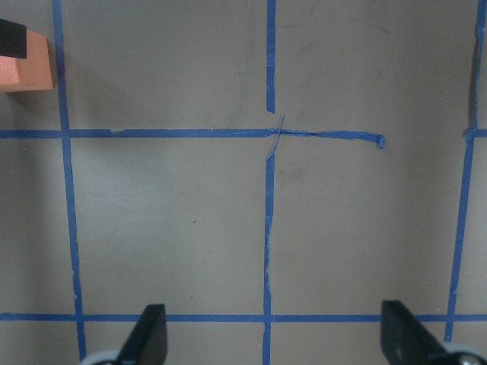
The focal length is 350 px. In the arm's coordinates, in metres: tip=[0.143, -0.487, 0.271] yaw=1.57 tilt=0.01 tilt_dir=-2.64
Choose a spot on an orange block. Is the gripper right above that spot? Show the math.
Orange block: pixel (29, 74)
Where the gripper would land: (256, 206)
Gap right in the image ~ -0.236 m
Gap up in the image ~ 0.156 m
Image right, in the arm's axes = (cos(yaw), sin(yaw)) = (cos(1.57), sin(1.57)) = (0.001, 1.000)
Image up, in the arm's axes = (-sin(yaw), cos(yaw)) = (-1.000, 0.001)
Move = gap right * image right + gap up * image up = -0.236 * (0.001, 1.000) + 0.156 * (-1.000, 0.001) = (-0.156, -0.236) m
Goal = tip + move = (0.143, -0.487) + (-0.156, -0.236) = (-0.013, -0.723) m
Distance to move = sqrt((-0.156)**2 + (-0.236)**2) = 0.283 m
Lined up (within 0.02 m)? 0.283 >= 0.02, so no
